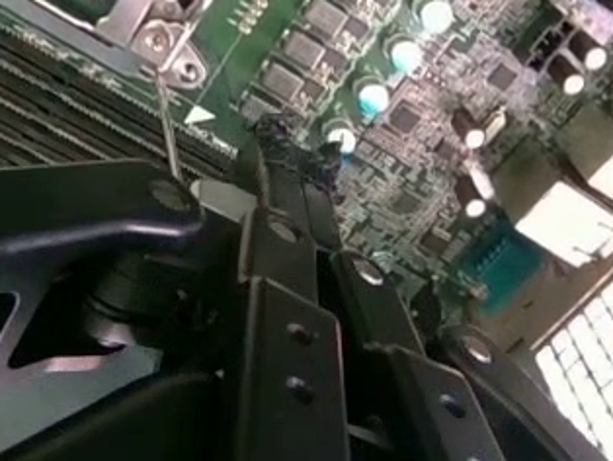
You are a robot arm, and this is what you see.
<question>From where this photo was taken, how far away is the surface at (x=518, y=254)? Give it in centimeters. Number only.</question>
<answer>23.6</answer>
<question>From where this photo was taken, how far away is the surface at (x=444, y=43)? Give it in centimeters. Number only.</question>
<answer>21.1</answer>
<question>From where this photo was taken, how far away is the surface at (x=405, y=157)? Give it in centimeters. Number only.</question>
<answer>22.8</answer>
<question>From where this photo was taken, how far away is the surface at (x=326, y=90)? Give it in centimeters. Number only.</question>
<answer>21.5</answer>
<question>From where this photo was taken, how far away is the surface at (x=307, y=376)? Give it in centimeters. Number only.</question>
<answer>8.6</answer>
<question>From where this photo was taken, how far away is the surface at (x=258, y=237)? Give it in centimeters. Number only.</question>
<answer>11.4</answer>
